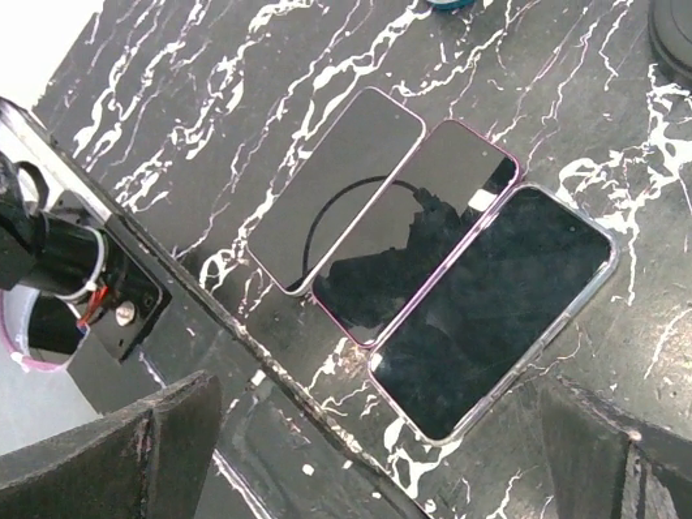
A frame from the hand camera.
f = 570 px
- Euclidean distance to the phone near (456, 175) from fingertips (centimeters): 22.6
